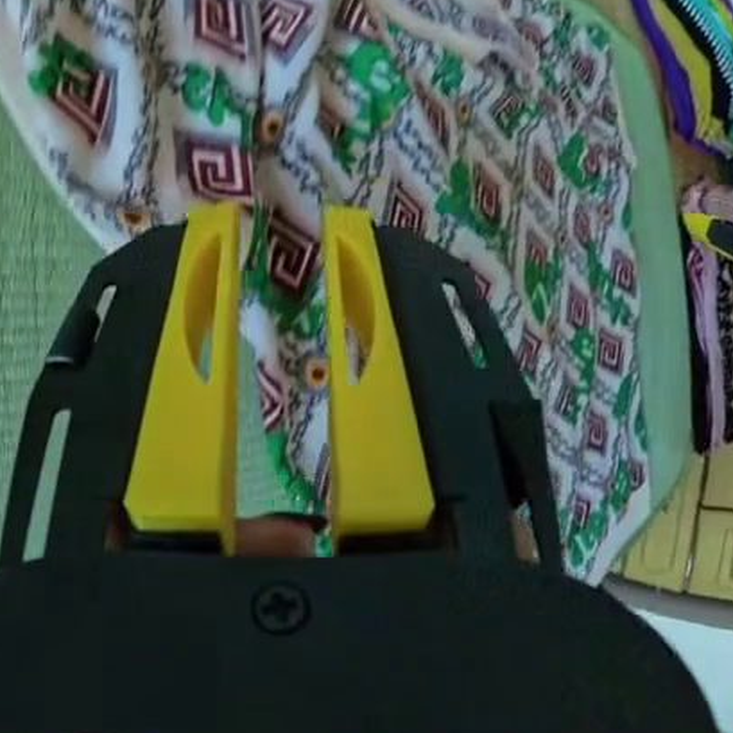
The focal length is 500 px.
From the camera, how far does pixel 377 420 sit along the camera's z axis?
81 millimetres

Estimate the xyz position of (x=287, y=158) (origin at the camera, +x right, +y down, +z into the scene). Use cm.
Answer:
(-4.9, -13.1, 29.7)

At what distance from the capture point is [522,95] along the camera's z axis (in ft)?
1.591

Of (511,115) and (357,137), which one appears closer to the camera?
(357,137)

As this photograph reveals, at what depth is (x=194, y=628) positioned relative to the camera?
53 mm

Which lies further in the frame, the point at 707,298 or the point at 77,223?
the point at 707,298

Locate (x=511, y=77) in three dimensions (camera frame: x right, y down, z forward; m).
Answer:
(0.166, -0.295, 0.468)

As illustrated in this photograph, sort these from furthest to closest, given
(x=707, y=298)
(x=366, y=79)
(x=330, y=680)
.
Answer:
(x=707, y=298)
(x=366, y=79)
(x=330, y=680)

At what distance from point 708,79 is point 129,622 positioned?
1161 mm

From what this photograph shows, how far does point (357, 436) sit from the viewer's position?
0.258 ft

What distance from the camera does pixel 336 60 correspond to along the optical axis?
316 mm

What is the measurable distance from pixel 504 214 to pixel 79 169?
15.15 inches

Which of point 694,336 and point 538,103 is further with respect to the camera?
point 694,336

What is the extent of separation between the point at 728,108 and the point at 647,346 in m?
0.524

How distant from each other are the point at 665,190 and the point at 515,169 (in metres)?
0.554

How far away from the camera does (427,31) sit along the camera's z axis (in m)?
0.376

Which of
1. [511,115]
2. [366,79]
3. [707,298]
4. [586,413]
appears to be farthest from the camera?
[707,298]

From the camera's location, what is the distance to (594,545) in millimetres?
636

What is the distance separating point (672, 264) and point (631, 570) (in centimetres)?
191.3

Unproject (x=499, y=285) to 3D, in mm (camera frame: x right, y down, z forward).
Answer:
(125, -71, 463)

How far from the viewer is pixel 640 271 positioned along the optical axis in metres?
0.722

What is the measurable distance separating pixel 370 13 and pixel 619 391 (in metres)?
0.558

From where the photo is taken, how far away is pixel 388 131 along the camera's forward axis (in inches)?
14.07
